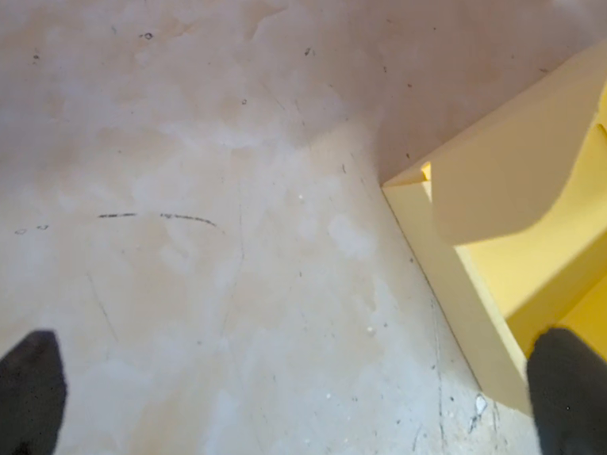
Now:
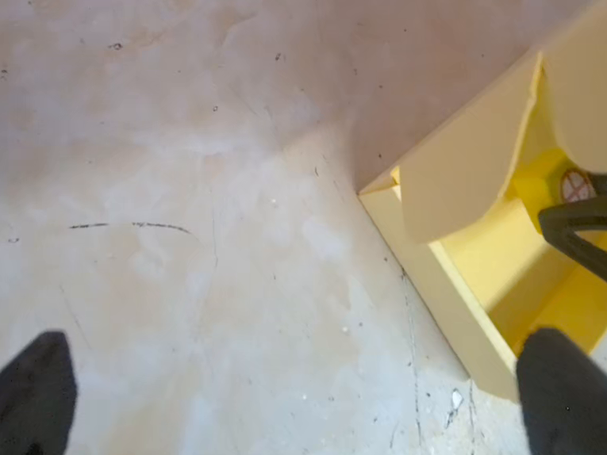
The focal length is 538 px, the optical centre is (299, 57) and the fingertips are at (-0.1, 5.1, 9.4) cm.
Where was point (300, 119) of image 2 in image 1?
[328, 115]
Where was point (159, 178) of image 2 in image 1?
[187, 170]
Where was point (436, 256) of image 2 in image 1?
[462, 260]
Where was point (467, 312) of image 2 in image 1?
[486, 318]
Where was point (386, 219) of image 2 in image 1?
[412, 220]
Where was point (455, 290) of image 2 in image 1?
[477, 295]
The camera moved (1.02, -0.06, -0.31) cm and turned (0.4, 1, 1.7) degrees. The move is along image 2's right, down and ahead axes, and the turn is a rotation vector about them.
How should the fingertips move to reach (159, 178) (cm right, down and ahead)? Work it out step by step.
In image 1: (187, 170)
Lens distortion: small
With the camera's turn undone = (187, 170) rotated by (-0.4, -1, -1.7) degrees = (180, 178)
Shift in x = 180 − 159 = 21 px
Pixels from centre = 180 − 299 = -119 px
Depth = (focal length × move right − pixels from centre × move ahead) / shift = (538 × 1.02 − (-119) × (-0.31)) / 21 = (548.76 − 36.89) / 21 = 511.87 / 21 = 24.4 cm
Right of the camera ≈ -6.4 cm
Down from the camera ≈ 5.2 cm
From the fingertips = (right, down, depth) − fingertips = (-6.4, 5.2, 24.4) − (-0.1, 5.1, 9.4) = (-6.3, 0.1, 15.0) cm
Between the fingers? no
